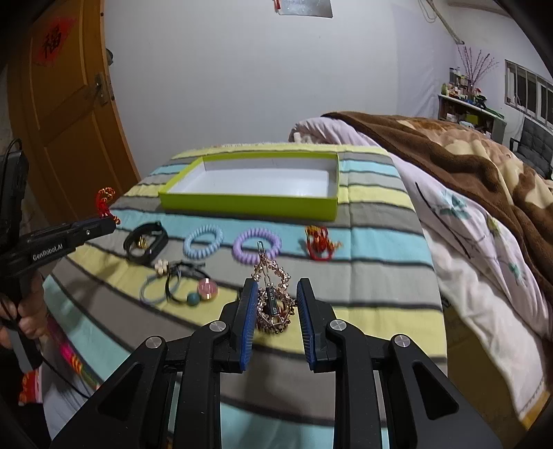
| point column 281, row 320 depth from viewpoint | 11.9 cm. |
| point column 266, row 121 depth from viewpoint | 130.1 cm. |
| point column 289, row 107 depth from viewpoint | 127.6 cm. |
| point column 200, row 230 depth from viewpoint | 26.9 cm. |
